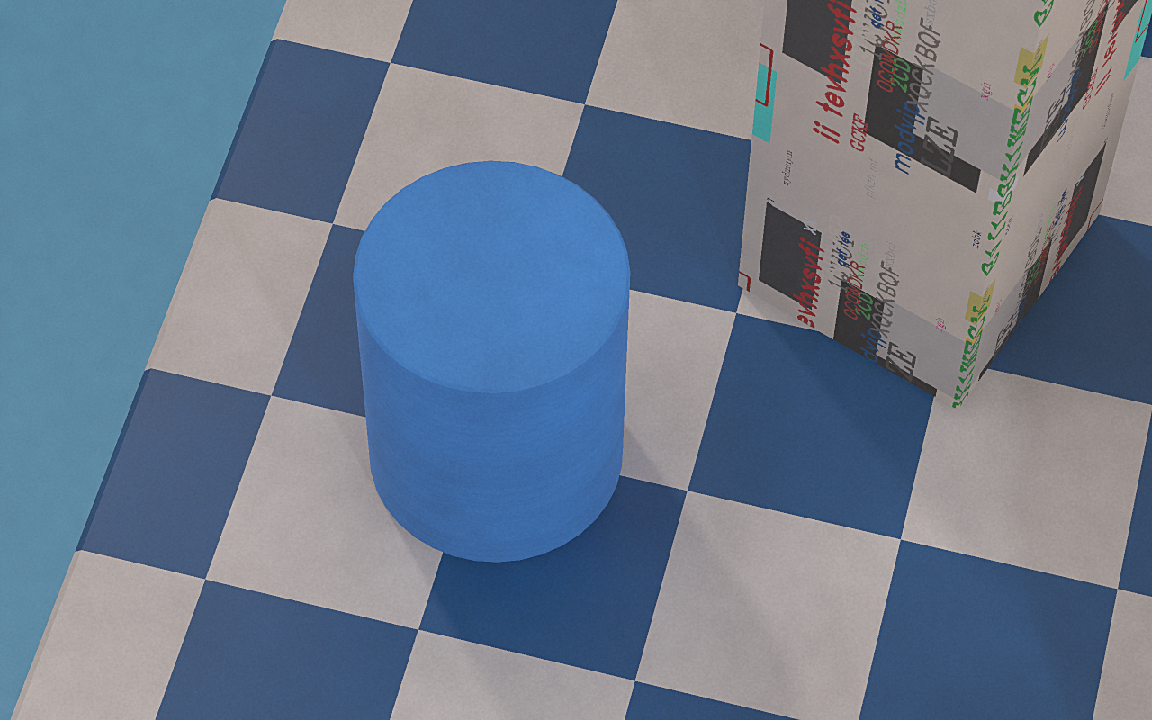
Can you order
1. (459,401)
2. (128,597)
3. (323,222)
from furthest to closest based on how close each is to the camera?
1. (323,222)
2. (128,597)
3. (459,401)

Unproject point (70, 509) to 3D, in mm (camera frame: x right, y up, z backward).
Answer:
(-281, -83, -1806)

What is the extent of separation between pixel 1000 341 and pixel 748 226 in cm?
6.9

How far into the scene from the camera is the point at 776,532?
2.572 feet

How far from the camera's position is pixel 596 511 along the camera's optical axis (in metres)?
0.781

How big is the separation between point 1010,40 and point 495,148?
0.198 metres

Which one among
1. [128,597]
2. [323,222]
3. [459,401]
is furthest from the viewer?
[323,222]

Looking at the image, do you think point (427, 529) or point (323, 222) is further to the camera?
point (323, 222)

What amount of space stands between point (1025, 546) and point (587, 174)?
0.496ft

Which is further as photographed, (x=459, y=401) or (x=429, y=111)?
(x=429, y=111)

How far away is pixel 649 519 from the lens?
78.5 centimetres

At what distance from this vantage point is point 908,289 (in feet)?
2.539

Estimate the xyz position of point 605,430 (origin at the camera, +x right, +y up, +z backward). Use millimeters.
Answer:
(7, -16, -753)

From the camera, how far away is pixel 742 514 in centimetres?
78.6

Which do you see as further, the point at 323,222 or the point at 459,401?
the point at 323,222

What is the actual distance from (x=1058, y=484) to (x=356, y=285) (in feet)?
0.608

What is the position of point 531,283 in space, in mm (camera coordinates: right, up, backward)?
(-10, 17, -725)

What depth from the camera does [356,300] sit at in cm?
72.3

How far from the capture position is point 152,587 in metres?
0.775

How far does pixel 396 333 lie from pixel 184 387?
0.104 m

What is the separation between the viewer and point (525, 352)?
0.716 m

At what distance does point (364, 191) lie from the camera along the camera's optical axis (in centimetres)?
83.5

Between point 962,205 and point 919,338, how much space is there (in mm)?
61
